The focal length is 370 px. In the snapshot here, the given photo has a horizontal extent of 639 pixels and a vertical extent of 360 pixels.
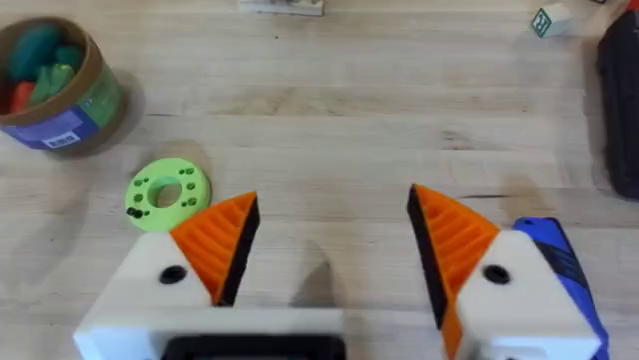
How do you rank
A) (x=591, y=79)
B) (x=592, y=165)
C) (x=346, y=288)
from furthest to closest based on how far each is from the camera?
(x=591, y=79)
(x=592, y=165)
(x=346, y=288)

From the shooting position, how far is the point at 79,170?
43.7cm

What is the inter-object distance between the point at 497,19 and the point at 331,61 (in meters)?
0.245

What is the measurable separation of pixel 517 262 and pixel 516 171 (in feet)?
1.098

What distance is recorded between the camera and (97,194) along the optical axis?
0.422 meters

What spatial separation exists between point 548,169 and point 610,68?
15.1 centimetres

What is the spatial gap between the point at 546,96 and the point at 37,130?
584mm

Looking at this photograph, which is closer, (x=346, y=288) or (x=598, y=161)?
(x=346, y=288)

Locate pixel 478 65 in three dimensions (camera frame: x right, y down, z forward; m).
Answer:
(0.205, -0.144, 0.483)

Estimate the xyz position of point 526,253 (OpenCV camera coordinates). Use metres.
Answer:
(0.070, 0.027, 0.126)

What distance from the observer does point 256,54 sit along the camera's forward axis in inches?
19.90

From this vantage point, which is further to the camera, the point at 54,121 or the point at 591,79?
the point at 591,79

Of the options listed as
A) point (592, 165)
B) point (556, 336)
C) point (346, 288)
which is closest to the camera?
point (556, 336)

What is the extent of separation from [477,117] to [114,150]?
448 millimetres

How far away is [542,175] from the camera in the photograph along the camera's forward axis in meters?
0.413

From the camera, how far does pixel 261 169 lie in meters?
0.429

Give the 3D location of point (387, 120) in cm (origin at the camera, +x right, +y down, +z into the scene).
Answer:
(7.9, -6.7, 45.2)

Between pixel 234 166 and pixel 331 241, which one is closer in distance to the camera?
pixel 331 241

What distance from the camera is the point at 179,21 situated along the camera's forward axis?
0.539 m

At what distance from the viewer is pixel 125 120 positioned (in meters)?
0.466

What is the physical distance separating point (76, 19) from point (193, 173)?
13.98 inches

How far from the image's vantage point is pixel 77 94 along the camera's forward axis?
0.377m

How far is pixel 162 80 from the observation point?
1.615ft
